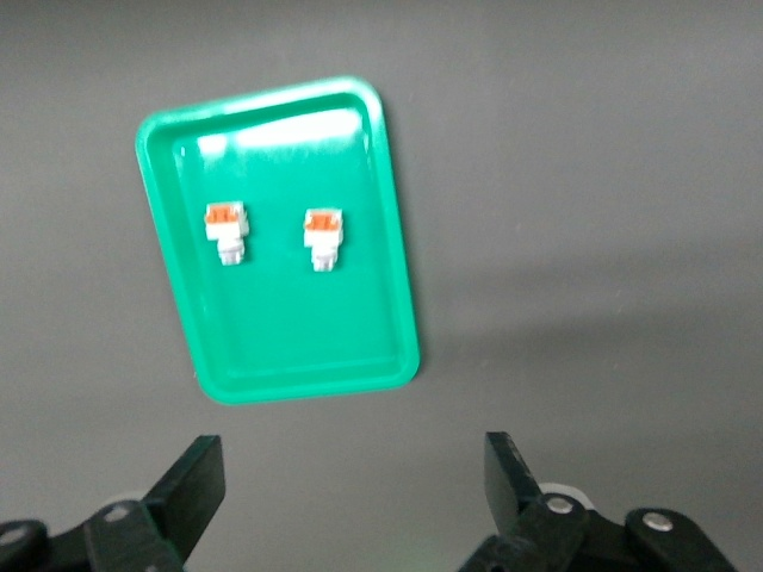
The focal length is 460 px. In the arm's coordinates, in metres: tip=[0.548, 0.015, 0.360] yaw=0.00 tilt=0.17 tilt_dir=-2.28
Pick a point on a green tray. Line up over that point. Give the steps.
Green tray: pixel (277, 328)
Where the gripper would land: (410, 280)
Gap right in the image ≈ -0.161 m
Gap up in the image ≈ -0.062 m
Image right, in the arm's axes = (cos(yaw), sin(yaw)) = (cos(0.00), sin(0.00)) = (1.000, 0.000)
Image up, in the arm's axes = (-sin(yaw), cos(yaw)) = (0.000, 1.000)
Move = gap right × image right + gap up × image up = -0.161 × (1.000, 0.000) + (-0.062) × (0.000, 1.000) = (-0.161, -0.062) m
New position = tip + move = (0.548, 0.015) + (-0.161, -0.062) = (0.387, -0.047) m
Distance to move = √((-0.161)² + (-0.062)²) = 0.173 m
Lined up before the move (within 0.02 m)? 0.173 ≥ 0.02, so no
